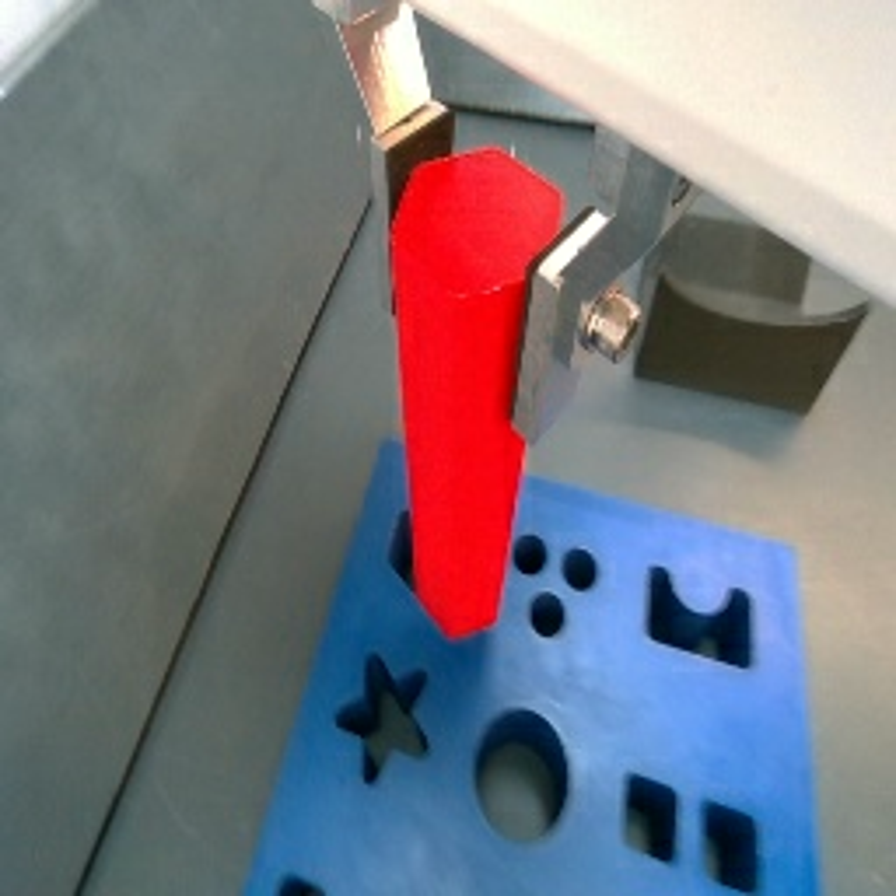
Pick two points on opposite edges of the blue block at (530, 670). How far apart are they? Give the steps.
True size ≈ 23.2 cm
Edge pixels: (313, 670), (803, 670)
Size in pixels = 803 - 313 = 490 px
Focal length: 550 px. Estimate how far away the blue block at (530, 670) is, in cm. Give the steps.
Distance = focal length * true size / size in pixels = 550 * 23.2 / 490 = 26.0 cm
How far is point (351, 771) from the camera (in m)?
0.247
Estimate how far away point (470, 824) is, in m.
0.235
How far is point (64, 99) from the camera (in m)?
0.315
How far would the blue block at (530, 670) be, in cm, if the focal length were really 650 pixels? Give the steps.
Distance = focal length * true size / size in pixels = 650 * 23.2 / 490 = 30.8 cm
